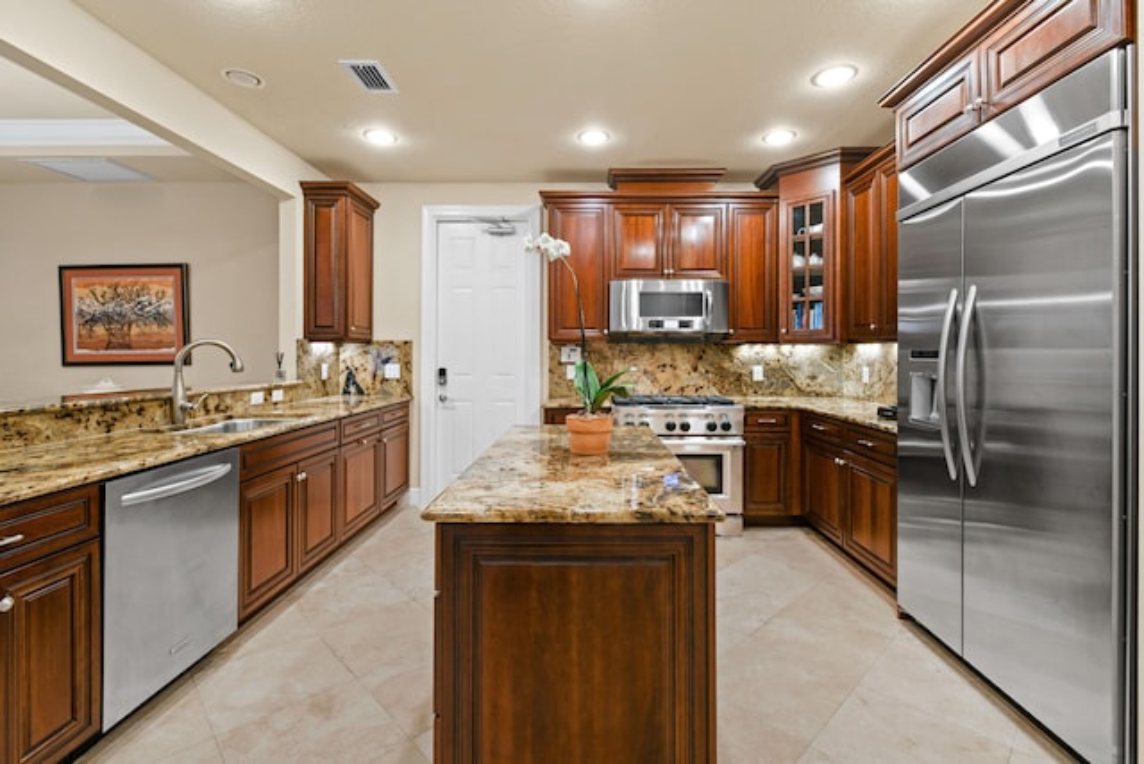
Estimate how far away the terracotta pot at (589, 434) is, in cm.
196.9
